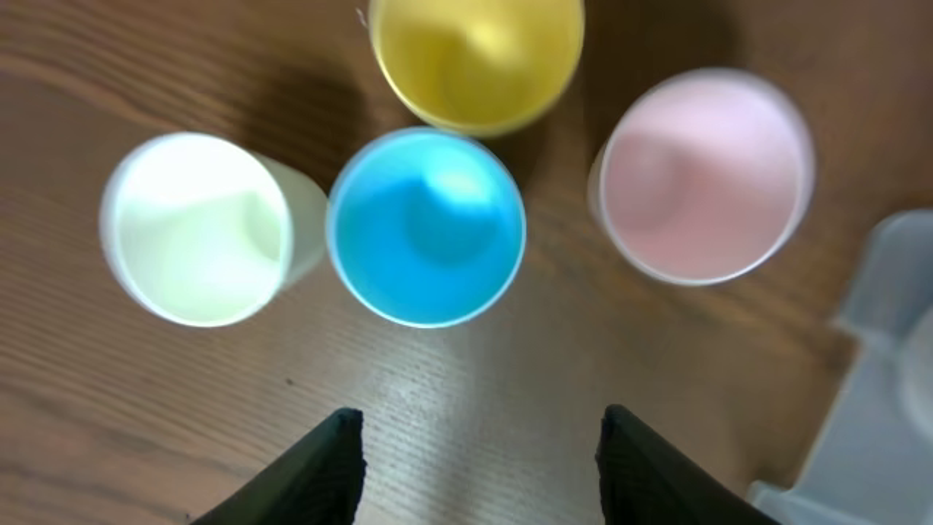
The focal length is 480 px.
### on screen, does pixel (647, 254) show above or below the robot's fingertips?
Above

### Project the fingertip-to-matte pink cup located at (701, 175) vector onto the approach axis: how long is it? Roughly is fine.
163 mm

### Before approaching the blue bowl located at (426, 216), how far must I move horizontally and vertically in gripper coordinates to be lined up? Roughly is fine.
Left: 24 mm / down: 21 mm

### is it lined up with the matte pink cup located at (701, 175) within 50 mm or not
No

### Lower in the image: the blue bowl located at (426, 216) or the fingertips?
The fingertips

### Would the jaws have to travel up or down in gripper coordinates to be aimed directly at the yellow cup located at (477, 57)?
Up

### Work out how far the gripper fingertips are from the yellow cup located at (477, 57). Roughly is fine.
213 mm

